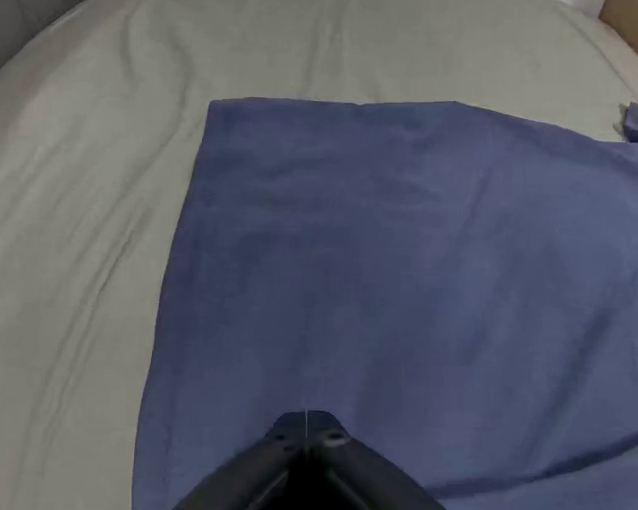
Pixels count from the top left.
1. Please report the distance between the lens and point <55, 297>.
7 in
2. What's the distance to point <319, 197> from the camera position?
9 in
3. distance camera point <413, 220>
9 in
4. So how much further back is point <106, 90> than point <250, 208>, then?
3 in
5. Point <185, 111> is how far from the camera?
11 in
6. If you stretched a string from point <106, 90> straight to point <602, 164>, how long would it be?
20 in
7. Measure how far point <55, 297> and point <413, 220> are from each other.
9 in
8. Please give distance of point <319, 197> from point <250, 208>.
2 in
